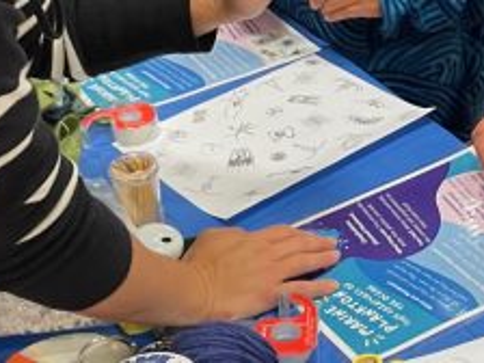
From the lens, the worksheet with sketches near (273, 135) is about 1.8m away.
distance from the worksheet with sketches near (273, 135) to the blue printed flyer near (204, 68) is roughly 0.2m
Judging from the image, the blue printed flyer near (204, 68) is about 0.3m long.
The physical length of the worksheet with sketches near (273, 135) comes to roughly 0.3m.
